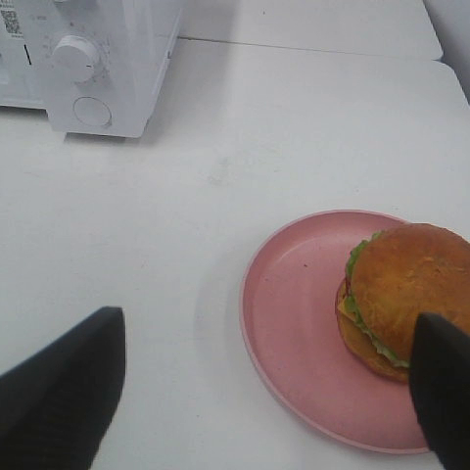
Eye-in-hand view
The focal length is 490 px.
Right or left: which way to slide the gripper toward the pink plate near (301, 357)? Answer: Right, that's it.
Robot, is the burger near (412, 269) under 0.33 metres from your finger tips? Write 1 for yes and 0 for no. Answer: 1
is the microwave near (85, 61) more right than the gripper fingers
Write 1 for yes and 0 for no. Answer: 0
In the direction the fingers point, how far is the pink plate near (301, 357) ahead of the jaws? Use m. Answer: Close to 0.203 metres.
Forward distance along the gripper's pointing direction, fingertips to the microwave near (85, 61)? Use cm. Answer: About 35.5 centimetres.
